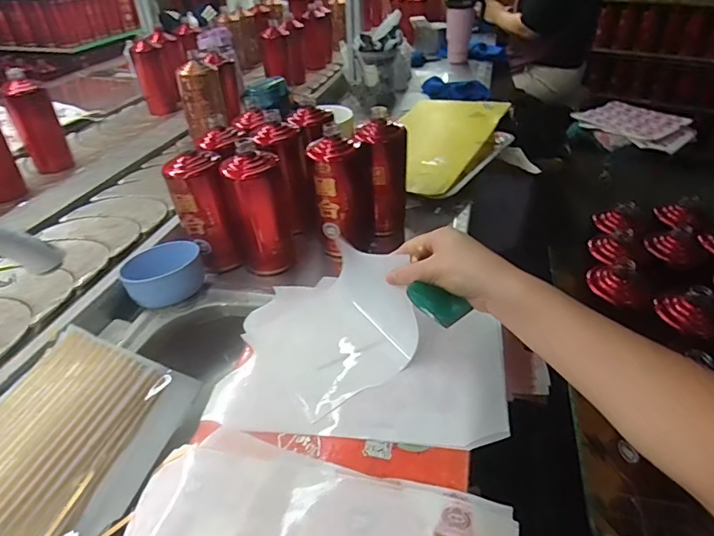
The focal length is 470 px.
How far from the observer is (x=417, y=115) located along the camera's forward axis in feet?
3.670

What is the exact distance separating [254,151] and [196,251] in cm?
16.8

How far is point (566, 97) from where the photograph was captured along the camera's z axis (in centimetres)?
197.2

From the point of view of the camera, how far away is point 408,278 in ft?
1.550

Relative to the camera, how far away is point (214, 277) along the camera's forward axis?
2.342ft

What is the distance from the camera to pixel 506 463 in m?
0.776

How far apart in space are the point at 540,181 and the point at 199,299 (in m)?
1.451

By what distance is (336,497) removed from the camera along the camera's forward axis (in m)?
0.408

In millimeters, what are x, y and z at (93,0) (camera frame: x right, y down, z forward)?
(-964, -980, 1706)

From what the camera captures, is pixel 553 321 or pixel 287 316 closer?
pixel 553 321

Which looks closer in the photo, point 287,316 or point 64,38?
point 287,316

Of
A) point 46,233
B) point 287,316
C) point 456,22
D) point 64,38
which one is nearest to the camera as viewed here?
point 287,316

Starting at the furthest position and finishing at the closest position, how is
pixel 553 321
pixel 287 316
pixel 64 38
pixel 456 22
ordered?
pixel 64 38
pixel 456 22
pixel 287 316
pixel 553 321

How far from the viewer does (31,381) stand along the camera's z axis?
0.529 metres

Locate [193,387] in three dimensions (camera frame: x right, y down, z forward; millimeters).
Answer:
(-210, 153, 597)

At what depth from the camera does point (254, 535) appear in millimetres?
388

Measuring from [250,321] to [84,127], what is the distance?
2.626ft

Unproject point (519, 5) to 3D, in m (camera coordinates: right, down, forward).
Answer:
(0.612, -0.986, 1.755)

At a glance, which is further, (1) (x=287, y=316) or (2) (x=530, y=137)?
(2) (x=530, y=137)

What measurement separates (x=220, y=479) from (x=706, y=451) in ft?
1.286

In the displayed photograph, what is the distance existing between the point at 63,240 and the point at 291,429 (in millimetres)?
519

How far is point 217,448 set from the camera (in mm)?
463

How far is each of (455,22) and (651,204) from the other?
1.330 metres
